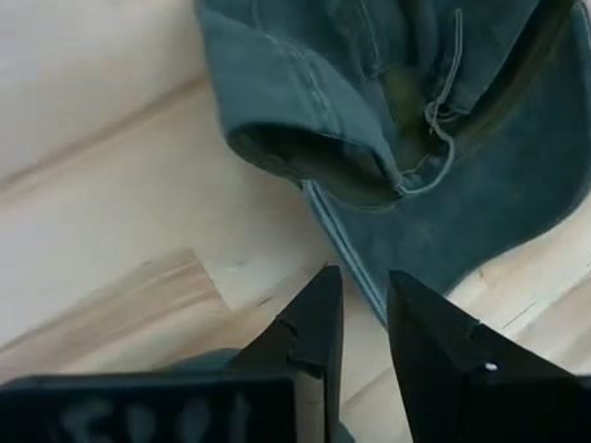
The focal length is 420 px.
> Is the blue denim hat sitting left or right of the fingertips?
right
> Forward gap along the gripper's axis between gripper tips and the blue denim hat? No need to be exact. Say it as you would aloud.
one hundred twenty-three millimetres
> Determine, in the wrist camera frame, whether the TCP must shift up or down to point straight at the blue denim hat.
up
